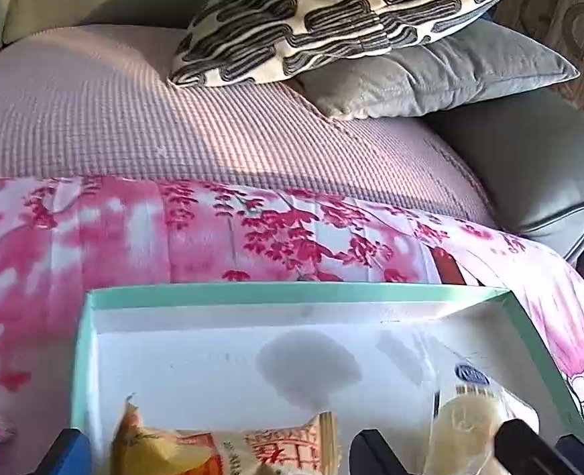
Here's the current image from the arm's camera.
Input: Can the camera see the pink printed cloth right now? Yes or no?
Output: Yes.
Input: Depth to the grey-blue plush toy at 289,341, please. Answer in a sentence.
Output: This photo doesn't show any grey-blue plush toy.
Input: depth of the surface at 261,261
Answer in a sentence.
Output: The distance between the lens and the surface at 261,261 is 0.258 m.
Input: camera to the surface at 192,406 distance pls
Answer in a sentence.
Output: In this image, the depth of the surface at 192,406 is roughly 0.171 m.
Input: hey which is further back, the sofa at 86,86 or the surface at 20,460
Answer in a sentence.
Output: Of the sofa at 86,86 and the surface at 20,460, the one farther from the camera is the sofa at 86,86.
